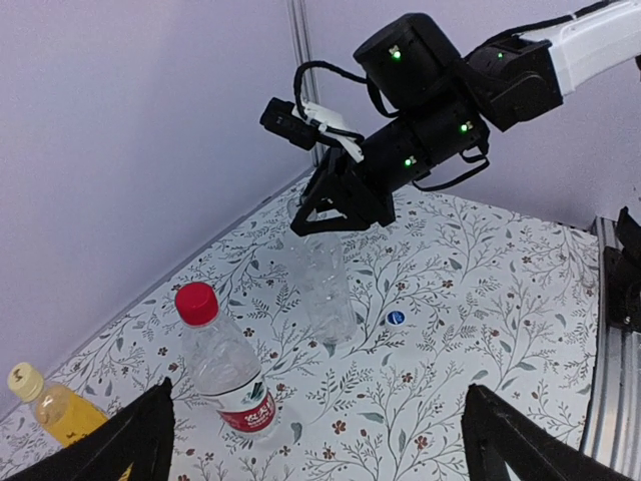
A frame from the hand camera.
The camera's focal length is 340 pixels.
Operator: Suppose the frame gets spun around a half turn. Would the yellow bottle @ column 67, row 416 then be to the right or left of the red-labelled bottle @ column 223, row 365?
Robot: right
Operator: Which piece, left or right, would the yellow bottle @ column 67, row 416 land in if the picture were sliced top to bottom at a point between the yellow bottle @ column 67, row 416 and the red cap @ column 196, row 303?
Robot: left
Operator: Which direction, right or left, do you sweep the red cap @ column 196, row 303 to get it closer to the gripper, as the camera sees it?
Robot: right
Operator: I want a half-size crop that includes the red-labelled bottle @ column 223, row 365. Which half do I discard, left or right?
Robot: right
